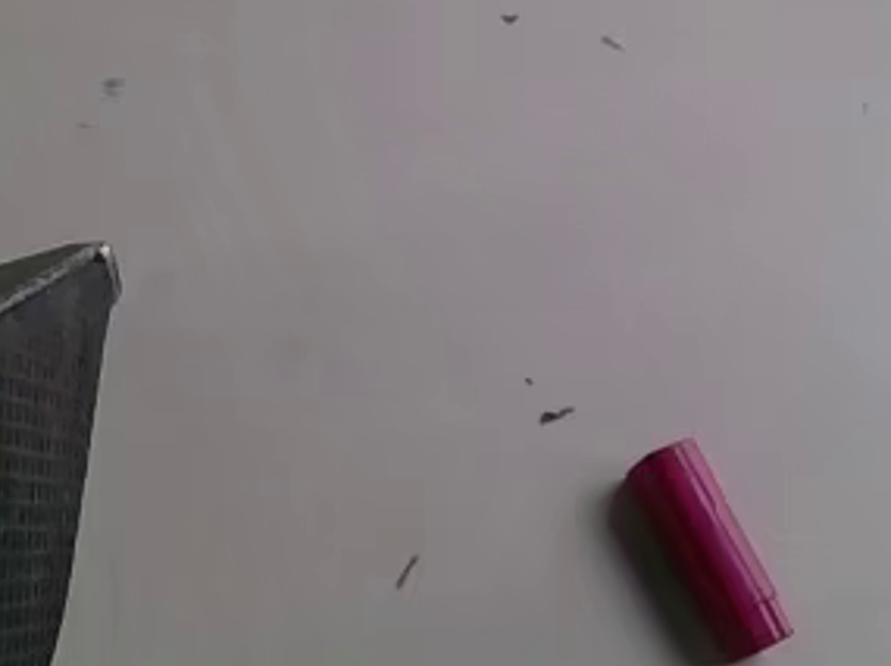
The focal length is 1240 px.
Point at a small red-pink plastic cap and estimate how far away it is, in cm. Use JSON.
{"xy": [670, 486], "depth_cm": 19.9}
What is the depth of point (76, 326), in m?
0.096
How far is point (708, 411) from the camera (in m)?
0.214
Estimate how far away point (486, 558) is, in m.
0.193
